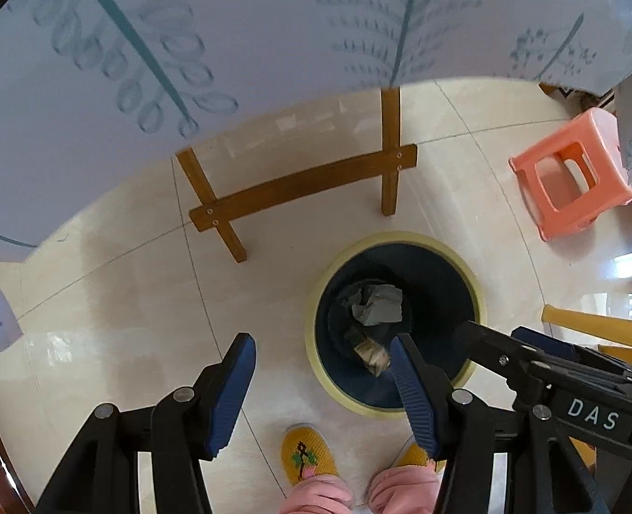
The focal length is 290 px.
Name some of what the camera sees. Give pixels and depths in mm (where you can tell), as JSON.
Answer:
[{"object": "leaf-printed tablecloth", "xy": [180, 45], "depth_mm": 60}, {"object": "round trash bin", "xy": [471, 288], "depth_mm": 337}, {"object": "tan milk carton", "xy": [372, 354]}, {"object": "orange plastic stool", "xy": [573, 174]}]

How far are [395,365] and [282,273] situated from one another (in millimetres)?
501

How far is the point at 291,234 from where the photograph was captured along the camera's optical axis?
0.611 meters

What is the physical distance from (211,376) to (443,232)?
24.51 inches

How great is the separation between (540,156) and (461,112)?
0.855 feet

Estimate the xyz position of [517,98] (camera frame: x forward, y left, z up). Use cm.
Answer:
(69.2, -68.9, 55.5)

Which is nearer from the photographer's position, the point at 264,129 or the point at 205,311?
the point at 205,311

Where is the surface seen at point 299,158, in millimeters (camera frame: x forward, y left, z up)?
(655, 39, 235)

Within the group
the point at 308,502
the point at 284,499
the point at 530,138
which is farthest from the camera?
the point at 530,138

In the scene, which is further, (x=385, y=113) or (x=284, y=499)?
(x=284, y=499)

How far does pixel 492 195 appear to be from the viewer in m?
0.624

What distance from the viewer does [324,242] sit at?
1.991 ft

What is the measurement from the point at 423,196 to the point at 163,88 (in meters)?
0.632

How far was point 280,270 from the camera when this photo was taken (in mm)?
598

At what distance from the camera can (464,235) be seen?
1.986ft

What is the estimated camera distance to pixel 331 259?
600 millimetres

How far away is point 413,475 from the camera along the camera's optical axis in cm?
42.0

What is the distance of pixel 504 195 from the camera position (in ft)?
2.048
